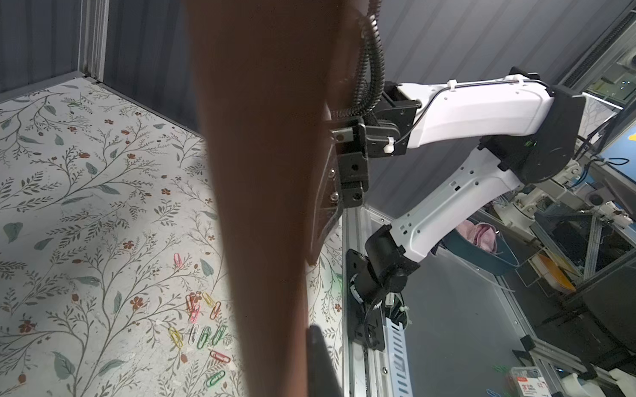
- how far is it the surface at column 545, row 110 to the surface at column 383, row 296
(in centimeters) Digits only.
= 37.2
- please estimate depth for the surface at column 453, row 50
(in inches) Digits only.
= 24.4
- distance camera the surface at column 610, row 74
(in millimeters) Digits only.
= 609
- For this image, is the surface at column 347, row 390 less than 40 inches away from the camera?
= Yes.
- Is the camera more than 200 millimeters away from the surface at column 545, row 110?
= Yes.
